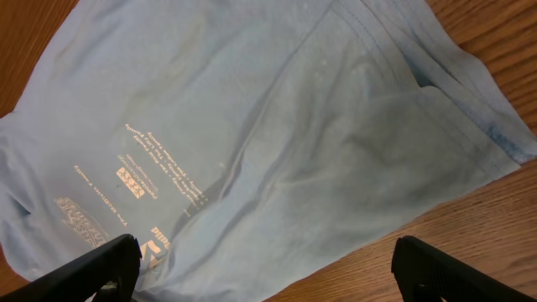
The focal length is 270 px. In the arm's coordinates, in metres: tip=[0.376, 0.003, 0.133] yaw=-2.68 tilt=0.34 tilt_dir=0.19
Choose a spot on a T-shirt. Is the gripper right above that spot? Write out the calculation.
T-shirt: at (243, 130)
Going straight down, the gripper lands at: (324, 137)
Gap right in the picture ≈ -0.072 m
Gap up in the picture ≈ -0.001 m
Picture right, in the arm's axes = (cos(yaw), sin(yaw)) = (cos(-2.68), sin(-2.68)) = (-0.895, -0.445)
Picture up, in the arm's axes = (-sin(yaw), cos(yaw)) = (0.445, -0.895)
Move = gap right × picture right + gap up × picture up = -0.072 × (-0.895, -0.445) + (-0.001) × (0.445, -0.895) = (0.064, 0.033) m
New position = tip + move = (0.376, 0.003) + (0.064, 0.033) = (0.440, 0.036) m
Length of the move = √(0.064² + 0.033²) = 0.072 m
Lined up (within 0.02 m)? 0.072 ≥ 0.02, so no
